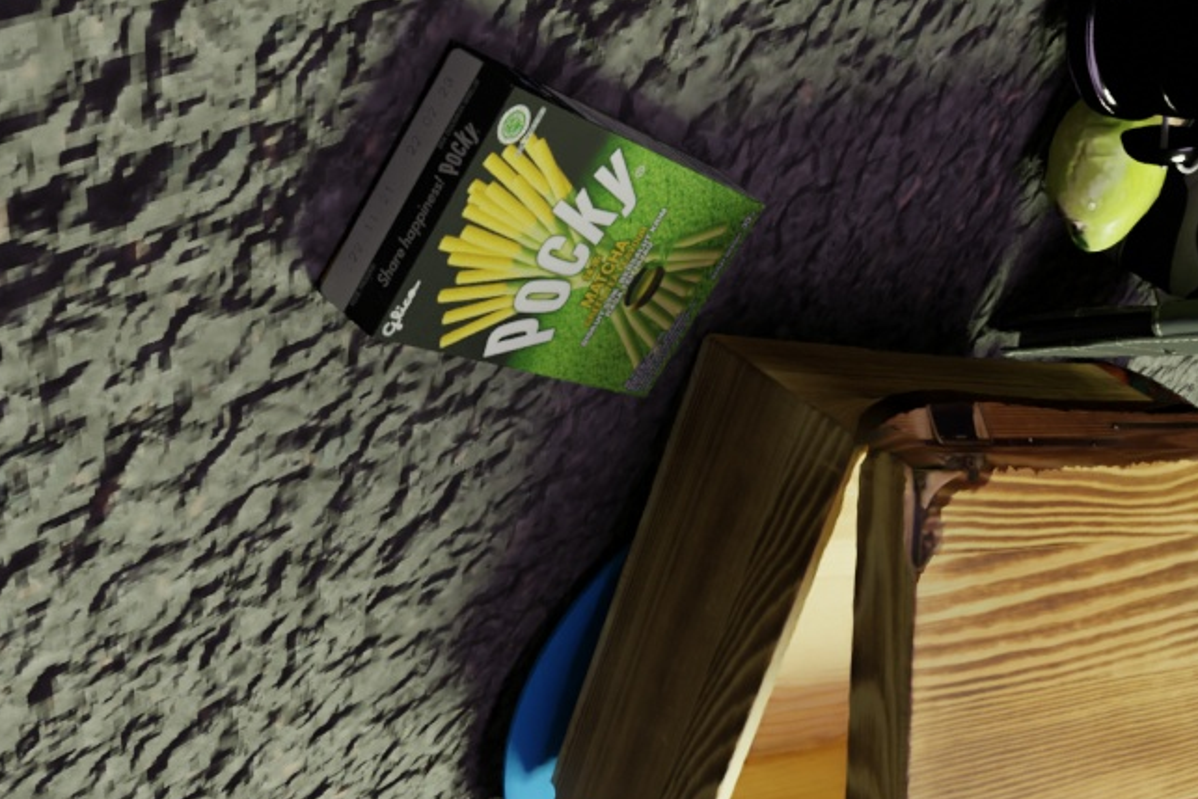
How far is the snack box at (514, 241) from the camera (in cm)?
53.5
